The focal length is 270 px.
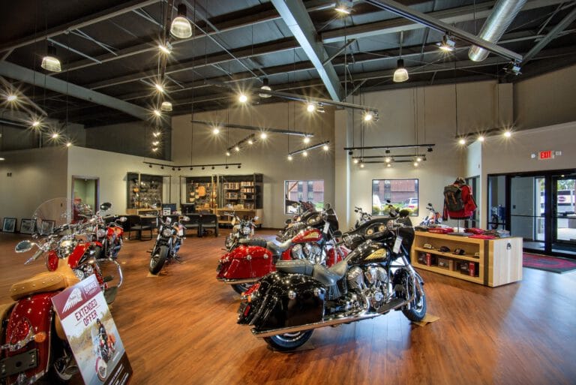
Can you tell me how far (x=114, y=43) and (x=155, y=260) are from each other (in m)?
5.85

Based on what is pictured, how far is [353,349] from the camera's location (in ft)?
8.21

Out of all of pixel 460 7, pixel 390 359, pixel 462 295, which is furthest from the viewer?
pixel 460 7

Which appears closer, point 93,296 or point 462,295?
point 93,296

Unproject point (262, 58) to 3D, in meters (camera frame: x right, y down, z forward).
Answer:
(-0.76, -4.02, 8.23)

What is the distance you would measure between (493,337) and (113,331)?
3406 millimetres

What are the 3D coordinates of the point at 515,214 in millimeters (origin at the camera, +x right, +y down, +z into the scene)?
(6494, 620, 7789)

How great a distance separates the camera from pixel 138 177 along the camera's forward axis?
11773mm

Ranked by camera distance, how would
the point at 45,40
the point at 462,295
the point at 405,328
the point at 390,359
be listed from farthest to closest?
1. the point at 45,40
2. the point at 462,295
3. the point at 405,328
4. the point at 390,359

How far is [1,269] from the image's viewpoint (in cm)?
531

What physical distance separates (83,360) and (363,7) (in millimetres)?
6916

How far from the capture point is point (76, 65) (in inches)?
308

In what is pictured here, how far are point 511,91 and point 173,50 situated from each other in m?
10.1

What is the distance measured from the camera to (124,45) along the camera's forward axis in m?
7.13

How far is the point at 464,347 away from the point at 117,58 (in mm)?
9342

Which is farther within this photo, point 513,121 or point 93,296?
point 513,121

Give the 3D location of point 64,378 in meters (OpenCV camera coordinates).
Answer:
(-1.55, 1.29, 1.89)

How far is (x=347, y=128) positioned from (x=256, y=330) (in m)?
8.90

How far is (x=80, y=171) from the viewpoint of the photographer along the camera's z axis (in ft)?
32.2

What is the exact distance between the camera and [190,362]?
2295mm

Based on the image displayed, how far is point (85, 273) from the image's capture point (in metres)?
2.92

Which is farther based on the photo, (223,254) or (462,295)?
(223,254)

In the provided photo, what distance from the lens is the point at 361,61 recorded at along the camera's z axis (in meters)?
7.95
